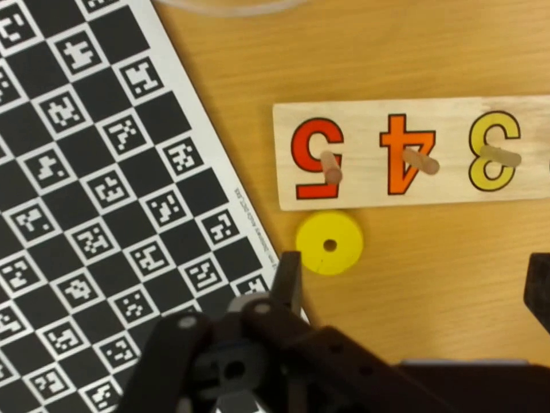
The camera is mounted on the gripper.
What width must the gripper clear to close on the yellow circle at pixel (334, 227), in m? Maybe 0.037 meters.
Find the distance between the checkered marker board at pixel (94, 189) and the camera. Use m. The checkered marker board at pixel (94, 189) sits about 0.207 meters away.
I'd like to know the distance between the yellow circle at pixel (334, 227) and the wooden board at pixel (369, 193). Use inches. roughly 1.0 inches
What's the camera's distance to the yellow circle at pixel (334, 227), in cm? The yellow circle at pixel (334, 227) sits about 22.3 centimeters away.
